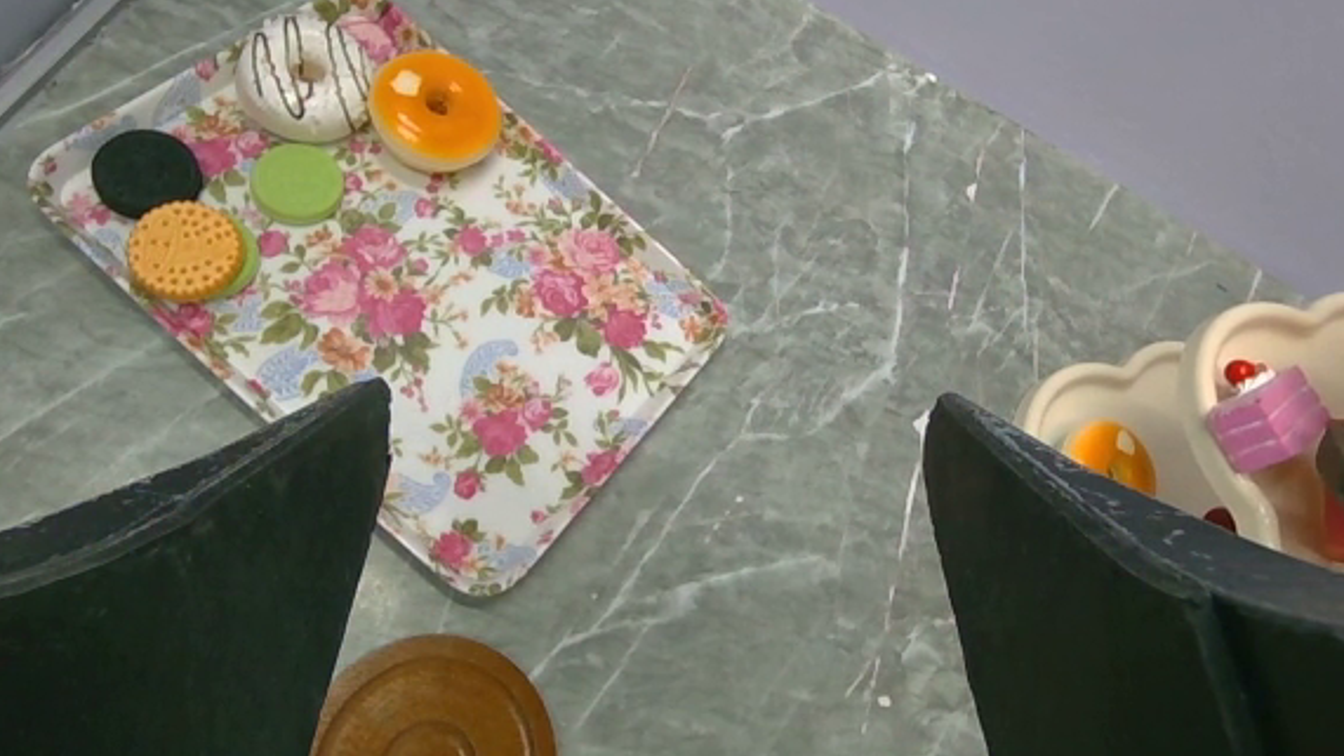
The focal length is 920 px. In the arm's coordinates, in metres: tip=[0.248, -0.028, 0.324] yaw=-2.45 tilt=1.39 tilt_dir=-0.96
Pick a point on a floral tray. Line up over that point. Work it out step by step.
Floral tray: pixel (535, 330)
Going straight down, the gripper lands at: (400, 642)
Offset right in the image ~ 0.046 m
Offset up in the image ~ 0.161 m
Image right, in the arm's axes = (cos(yaw), sin(yaw)) = (cos(-2.45), sin(-2.45)) = (-0.770, -0.638)
Image up, in the arm's axes = (-sin(yaw), cos(yaw)) = (0.638, -0.770)
Move = offset right * image right + offset up * image up = 0.046 * (-0.770, -0.638) + 0.161 * (0.638, -0.770) = (0.067, -0.153) m
New position = tip + move = (0.248, -0.028) + (0.067, -0.153) = (0.315, -0.181) m
Length of the move = sqrt(0.067**2 + (-0.153)**2) = 0.167 m
Lined up before the move (within 0.02 m)? 0.167 >= 0.02, so no
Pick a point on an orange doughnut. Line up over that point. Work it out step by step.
Orange doughnut: pixel (436, 111)
Going straight down, the gripper lands at: (400, 642)
Offset right in the image ~ -0.025 m, after correcting for the viewing angle (in raw pixels, the point is right of the landing spot)
Offset up in the image ~ 0.270 m
Image right, in the arm's axes = (cos(yaw), sin(yaw)) = (cos(-2.45), sin(-2.45)) = (-0.770, -0.638)
Image up, in the arm's axes = (-sin(yaw), cos(yaw)) = (0.638, -0.770)
Move = offset right * image right + offset up * image up = -0.025 * (-0.770, -0.638) + 0.270 * (0.638, -0.770) = (0.192, -0.192) m
New position = tip + move = (0.248, -0.028) + (0.192, -0.192) = (0.440, -0.220) m
Length of the move = sqrt(0.192**2 + (-0.192)**2) = 0.272 m
Lined up before the move (within 0.02 m)? 0.272 >= 0.02, so no
